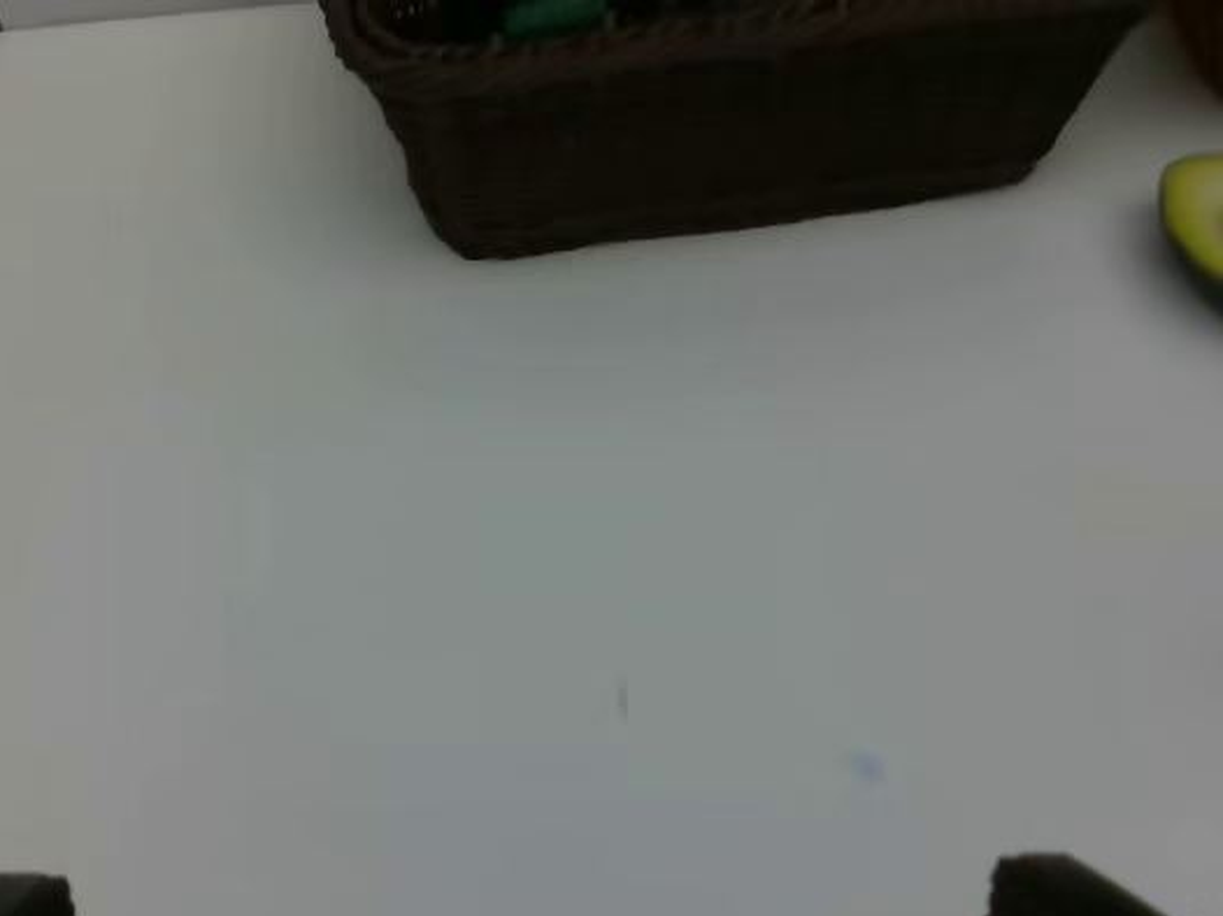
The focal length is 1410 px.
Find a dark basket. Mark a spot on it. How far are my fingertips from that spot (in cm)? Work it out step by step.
Where the fingertips would meet: at (530, 910), depth ~ 12.4 cm
Dark basket: at (712, 140), depth ~ 49.5 cm
Ahead = object depth - fingertip depth = 49.5 - 12.4 = 37.1 cm
Right of the fingertips ~ 7.4 cm
Down from the fingertips ~ -17.9 cm
Total distance = sqrt(ahead**2 + right**2 + down**2) = sqrt(37.1**2 + 7.4**2 + (-17.9)**2) = 41.9 cm
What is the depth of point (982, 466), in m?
0.472
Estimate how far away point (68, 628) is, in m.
0.439
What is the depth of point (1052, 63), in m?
0.488
